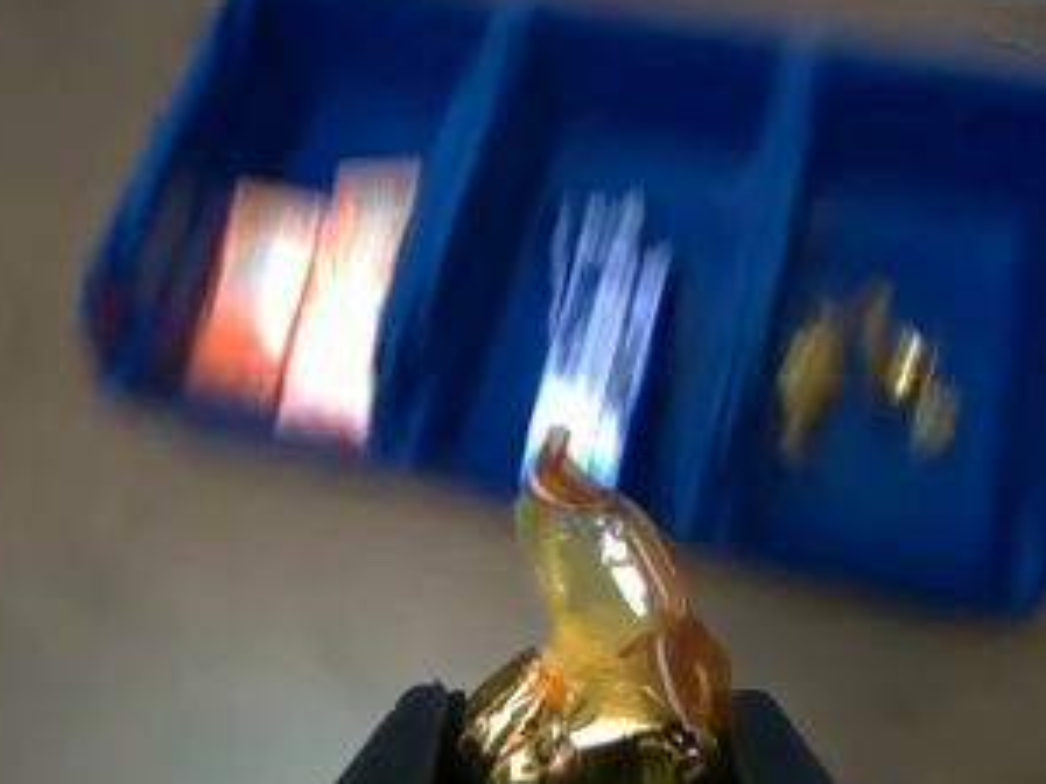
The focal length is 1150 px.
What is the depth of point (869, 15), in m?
0.48
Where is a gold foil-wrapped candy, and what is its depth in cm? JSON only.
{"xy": [599, 715], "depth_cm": 8.3}
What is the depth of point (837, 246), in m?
0.43
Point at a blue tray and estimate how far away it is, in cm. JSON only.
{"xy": [592, 89], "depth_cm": 42.2}
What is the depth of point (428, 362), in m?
0.35
